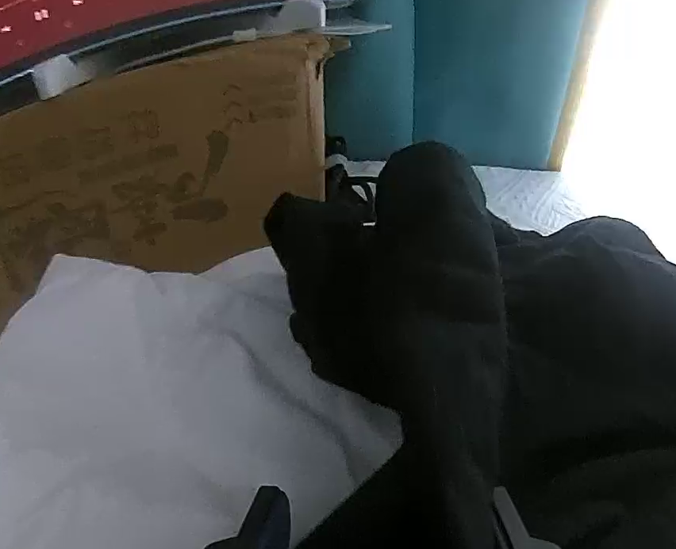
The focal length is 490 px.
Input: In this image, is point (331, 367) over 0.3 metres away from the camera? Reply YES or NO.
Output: NO
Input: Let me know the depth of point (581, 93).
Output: Roughly 0.380 metres
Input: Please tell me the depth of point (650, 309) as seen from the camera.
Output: Roughly 0.162 metres
